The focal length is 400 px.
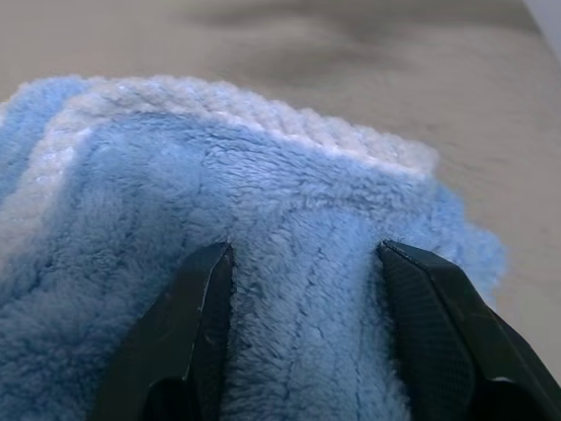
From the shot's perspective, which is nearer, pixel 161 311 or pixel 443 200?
pixel 161 311

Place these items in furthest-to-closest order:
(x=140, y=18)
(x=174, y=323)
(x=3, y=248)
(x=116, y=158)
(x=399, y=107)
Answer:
(x=140, y=18), (x=399, y=107), (x=116, y=158), (x=3, y=248), (x=174, y=323)

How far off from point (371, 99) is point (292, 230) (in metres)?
0.087

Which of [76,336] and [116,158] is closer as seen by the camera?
[76,336]

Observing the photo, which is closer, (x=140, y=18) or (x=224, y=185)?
(x=224, y=185)

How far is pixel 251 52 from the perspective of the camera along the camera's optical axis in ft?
0.621

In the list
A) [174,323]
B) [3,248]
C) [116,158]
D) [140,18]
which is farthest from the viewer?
[140,18]

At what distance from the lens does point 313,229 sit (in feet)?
0.340

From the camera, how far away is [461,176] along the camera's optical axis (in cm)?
12.8

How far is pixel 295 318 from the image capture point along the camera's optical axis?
87 mm

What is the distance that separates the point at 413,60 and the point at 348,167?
130 mm

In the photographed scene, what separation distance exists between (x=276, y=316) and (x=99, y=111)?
0.084 meters

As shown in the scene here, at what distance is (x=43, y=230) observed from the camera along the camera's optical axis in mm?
91

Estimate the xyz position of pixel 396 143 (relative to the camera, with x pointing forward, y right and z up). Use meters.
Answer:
(0.119, 0.034, 0.020)

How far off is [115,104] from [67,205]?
0.041m

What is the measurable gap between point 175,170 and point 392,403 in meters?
0.077

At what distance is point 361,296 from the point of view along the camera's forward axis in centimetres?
9.3

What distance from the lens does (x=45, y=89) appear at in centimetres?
13.2

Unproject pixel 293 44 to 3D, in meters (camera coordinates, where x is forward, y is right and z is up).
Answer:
(0.204, 0.006, 0.085)

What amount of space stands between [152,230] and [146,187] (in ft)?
0.044

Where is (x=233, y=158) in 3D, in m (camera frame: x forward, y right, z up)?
(0.113, -0.013, 0.015)

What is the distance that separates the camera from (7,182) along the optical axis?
10.2cm

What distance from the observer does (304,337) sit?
0.084m
